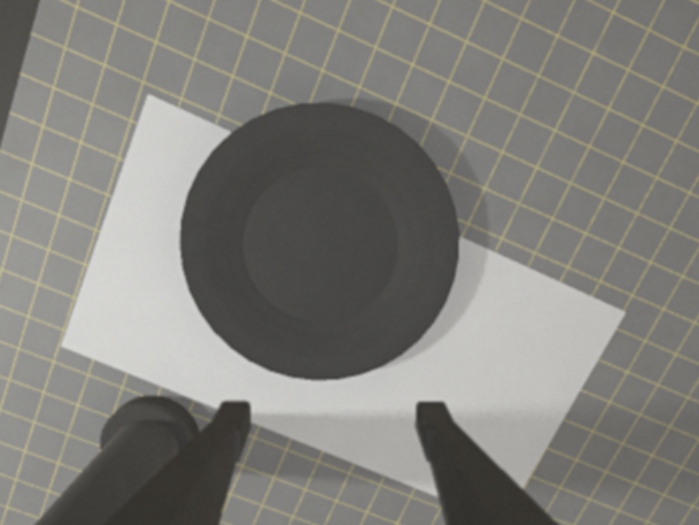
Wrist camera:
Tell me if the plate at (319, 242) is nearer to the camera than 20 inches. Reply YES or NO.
YES
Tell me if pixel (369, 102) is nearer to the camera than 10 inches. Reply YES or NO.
NO
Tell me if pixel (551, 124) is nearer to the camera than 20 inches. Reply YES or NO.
YES
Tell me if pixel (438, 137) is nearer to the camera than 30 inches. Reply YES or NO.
YES
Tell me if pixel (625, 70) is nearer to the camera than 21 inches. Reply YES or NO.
YES
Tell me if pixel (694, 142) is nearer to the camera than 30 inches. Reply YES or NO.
YES
